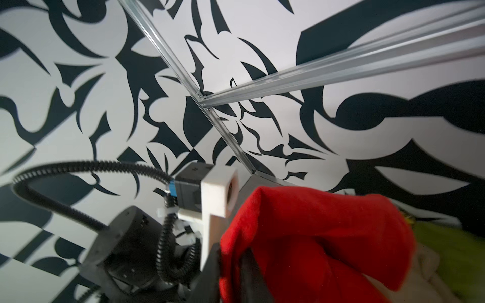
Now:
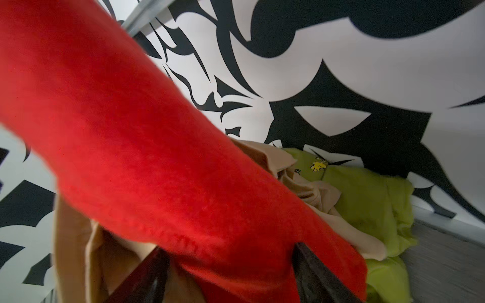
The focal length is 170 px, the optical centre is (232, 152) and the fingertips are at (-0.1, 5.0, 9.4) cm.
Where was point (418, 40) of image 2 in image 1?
out of view
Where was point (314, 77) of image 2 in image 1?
[401, 148]
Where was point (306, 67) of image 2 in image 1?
[393, 141]
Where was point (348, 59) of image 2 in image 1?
[442, 142]
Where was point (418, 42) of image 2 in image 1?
out of view
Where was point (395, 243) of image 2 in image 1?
out of view
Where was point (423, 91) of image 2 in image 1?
out of view
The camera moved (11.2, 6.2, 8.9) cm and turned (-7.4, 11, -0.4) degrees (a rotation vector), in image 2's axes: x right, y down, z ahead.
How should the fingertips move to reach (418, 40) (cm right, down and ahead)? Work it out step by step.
Match in image 1: out of view, so can't triangulate
Estimated depth ≈ 16.4 cm
Right of the camera ≈ 18.0 cm
Down from the camera ≈ -10.1 cm
From the fingertips = (right, down, depth) - fingertips = (18.0, -10.1, 16.4) - (-0.1, 5.0, 9.4) = (18.1, -15.1, 7.0) cm
Between the fingers? no
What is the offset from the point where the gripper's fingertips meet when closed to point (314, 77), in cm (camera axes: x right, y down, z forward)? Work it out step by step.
Match in image 1: (401, 148)
Lens distortion: small, but non-square pixels can throw off triangulation
Estimated depth ≈ 25.8 cm
Right of the camera ≈ 12.4 cm
Down from the camera ≈ -10.8 cm
From the fingertips = (right, down, depth) - fingertips = (12.4, -10.8, 25.8) - (-0.1, 5.0, 9.4) = (12.5, -15.8, 16.4) cm
Between the fingers? no
